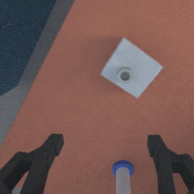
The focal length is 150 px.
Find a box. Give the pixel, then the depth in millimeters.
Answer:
[136, 64], 385 millimeters

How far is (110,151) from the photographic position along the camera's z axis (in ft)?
1.990

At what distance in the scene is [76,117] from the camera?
55.5 centimetres

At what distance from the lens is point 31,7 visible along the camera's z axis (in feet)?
2.695

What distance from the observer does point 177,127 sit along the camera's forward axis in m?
0.515

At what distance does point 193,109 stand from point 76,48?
1.405ft

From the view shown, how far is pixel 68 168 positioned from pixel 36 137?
19.6 cm

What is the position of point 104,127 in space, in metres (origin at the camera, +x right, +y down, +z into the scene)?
(0.029, 0.115, 0.560)

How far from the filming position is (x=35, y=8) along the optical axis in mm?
866

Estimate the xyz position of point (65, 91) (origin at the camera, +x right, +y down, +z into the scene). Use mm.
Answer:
(-101, -19, 516)

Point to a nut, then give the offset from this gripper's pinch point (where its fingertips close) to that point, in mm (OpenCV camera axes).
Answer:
(127, 79), offset (72, -83, 260)

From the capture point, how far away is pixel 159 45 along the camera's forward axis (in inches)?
16.10

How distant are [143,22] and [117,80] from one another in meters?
0.170

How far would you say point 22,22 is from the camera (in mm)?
842

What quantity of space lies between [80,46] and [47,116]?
0.917 feet

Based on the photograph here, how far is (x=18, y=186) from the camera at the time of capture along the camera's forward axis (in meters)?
0.775
